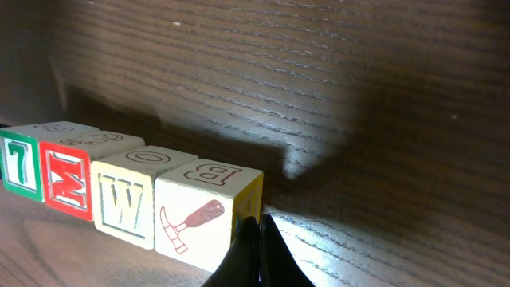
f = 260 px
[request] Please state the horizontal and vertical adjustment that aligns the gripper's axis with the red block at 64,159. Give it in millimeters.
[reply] Left: 73 mm / up: 23 mm
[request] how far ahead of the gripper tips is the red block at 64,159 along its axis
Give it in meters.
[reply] 0.016 m
